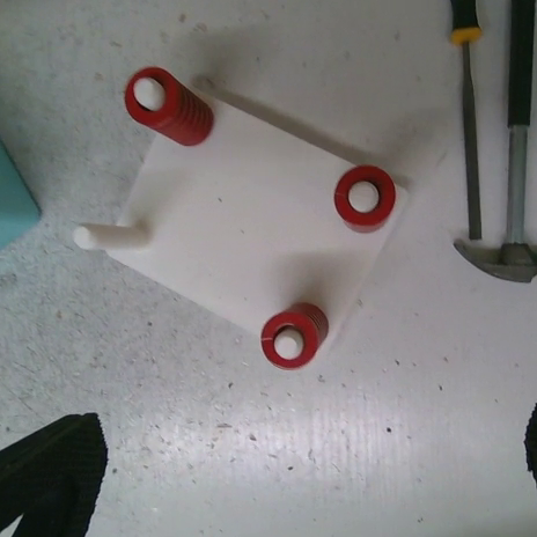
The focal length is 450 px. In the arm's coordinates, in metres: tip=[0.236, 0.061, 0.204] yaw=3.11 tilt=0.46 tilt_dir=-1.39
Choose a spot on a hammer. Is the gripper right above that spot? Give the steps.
Hammer: at (514, 248)
Spot straight below the gripper: (341, 323)
Offset right in the image ≈ 0.100 m
Offset up in the image ≈ 0.045 m
Image right, in the arm's axes = (cos(yaw), sin(yaw)) = (cos(3.11), sin(3.11)) = (-1.000, 0.032)
Image up, in the arm's axes = (-sin(yaw), cos(yaw)) = (-0.032, -1.000)
Move = offset right * image right + offset up * image up = 0.100 * (-1.000, 0.032) + 0.045 * (-0.032, -1.000) = (-0.101, -0.042) m
New position = tip + move = (0.236, 0.061) + (-0.101, -0.042) = (0.135, 0.019) m
Length of the move = sqrt((-0.101)^2 + (-0.042)^2) = 0.109 m
Lined up (within 0.02 m)? 0.109 >= 0.02, so no
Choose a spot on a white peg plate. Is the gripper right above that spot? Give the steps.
White peg plate: at (249, 232)
Spot straight below the gripper: (341, 323)
Offset right in the image ≈ -0.056 m
Offset up in the image ≈ 0.056 m
Image right, in the arm's axes = (cos(yaw), sin(yaw)) = (cos(3.11), sin(3.11)) = (-1.000, 0.032)
Image up, in the arm's axes = (-sin(yaw), cos(yaw)) = (-0.032, -1.000)
Move = offset right * image right + offset up * image up = -0.056 * (-1.000, 0.032) + 0.056 * (-0.032, -1.000) = (0.054, -0.058) m
New position = tip + move = (0.236, 0.061) + (0.054, -0.058) = (0.290, 0.003) m
Length of the move = sqrt(0.054^2 + (-0.058)^2) = 0.079 m
Lined up (within 0.02 m)? 0.079 >= 0.02, so no
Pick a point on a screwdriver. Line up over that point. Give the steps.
Screwdriver: at (466, 116)
Spot straight below the gripper: (341, 323)
Offset right in the image ≈ 0.075 m
Offset up in the image ≈ 0.123 m
Image right, in the arm's axes = (cos(yaw), sin(yaw)) = (cos(3.11), sin(3.11)) = (-1.000, 0.032)
Image up, in the arm's axes = (-sin(yaw), cos(yaw)) = (-0.032, -1.000)
Move = offset right * image right + offset up * image up = 0.075 * (-1.000, 0.032) + 0.123 * (-0.032, -1.000) = (-0.079, -0.121) m
New position = tip + move = (0.236, 0.061) + (-0.079, -0.121) = (0.157, -0.060) m
Length of the move = sqrt((-0.079)^2 + (-0.121)^2) = 0.145 m
Lined up before moving (within 0.02 m)? 0.145 >= 0.02, so no
